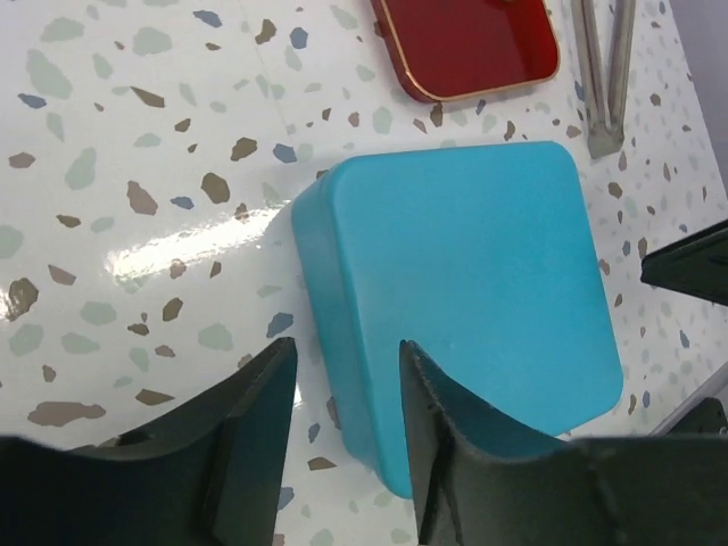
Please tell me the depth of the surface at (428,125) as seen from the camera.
0.333 m

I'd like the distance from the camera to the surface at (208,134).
0.260 m

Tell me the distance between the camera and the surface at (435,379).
0.105 m

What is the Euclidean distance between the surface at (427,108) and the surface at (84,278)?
0.253 m

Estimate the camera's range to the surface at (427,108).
0.334 m

